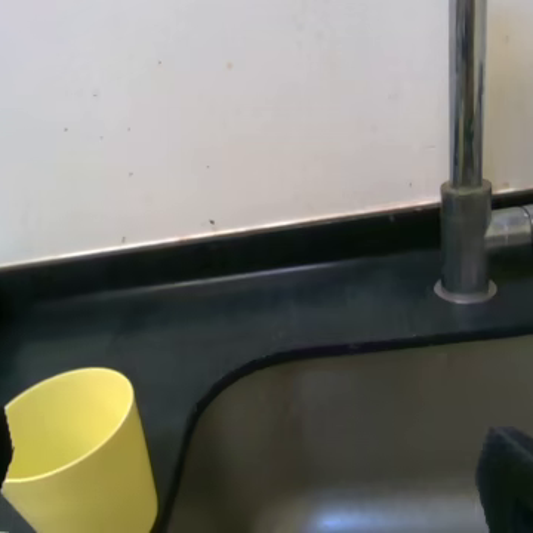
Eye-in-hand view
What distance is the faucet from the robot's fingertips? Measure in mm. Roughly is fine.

approx. 343 millimeters

